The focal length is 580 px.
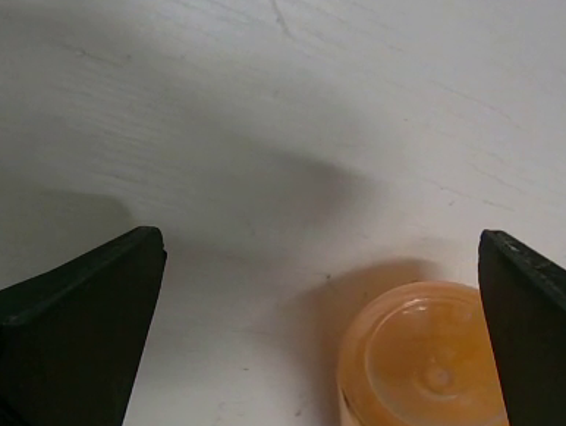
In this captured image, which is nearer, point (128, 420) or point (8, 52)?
point (8, 52)

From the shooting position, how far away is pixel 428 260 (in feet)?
0.702

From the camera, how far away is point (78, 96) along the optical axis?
0.152 meters

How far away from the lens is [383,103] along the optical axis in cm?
18.0

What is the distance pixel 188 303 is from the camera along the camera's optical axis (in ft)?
0.622

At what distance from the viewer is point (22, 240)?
0.165 m

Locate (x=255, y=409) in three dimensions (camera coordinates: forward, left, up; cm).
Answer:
(21.8, 0.9, -7.2)

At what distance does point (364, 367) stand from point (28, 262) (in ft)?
0.325

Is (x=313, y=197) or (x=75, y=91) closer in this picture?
(x=75, y=91)

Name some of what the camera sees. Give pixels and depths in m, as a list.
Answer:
- orange bottle (434, 409): 0.156 m

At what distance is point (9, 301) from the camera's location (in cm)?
10.0

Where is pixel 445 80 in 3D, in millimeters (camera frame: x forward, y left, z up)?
(183, -53, 44)

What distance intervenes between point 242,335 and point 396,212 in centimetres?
6.8

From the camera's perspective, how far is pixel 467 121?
19.3 cm

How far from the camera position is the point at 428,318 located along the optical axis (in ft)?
0.547

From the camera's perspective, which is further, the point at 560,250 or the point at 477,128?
the point at 560,250

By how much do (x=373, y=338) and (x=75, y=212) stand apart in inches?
3.61
